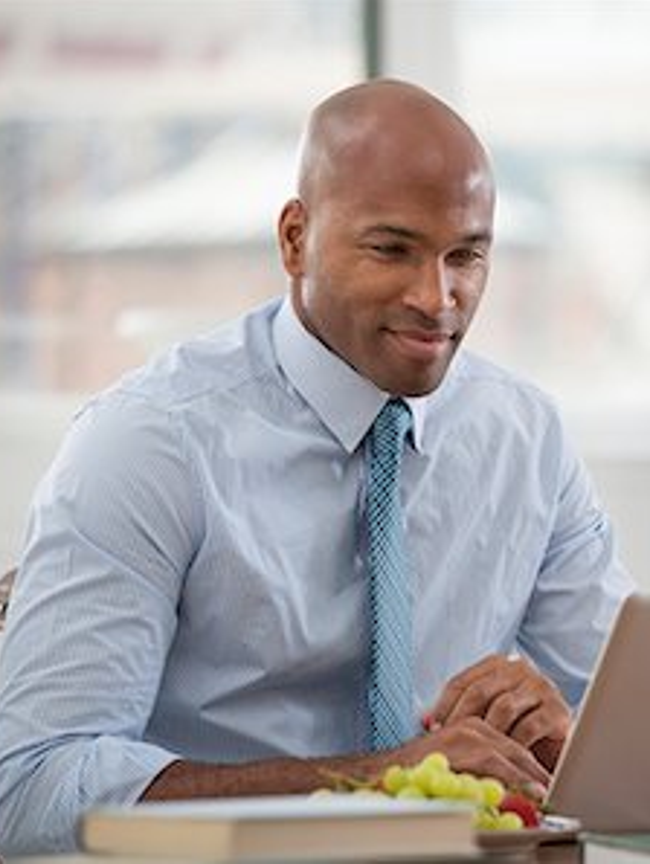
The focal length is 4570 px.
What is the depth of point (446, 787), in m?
3.030
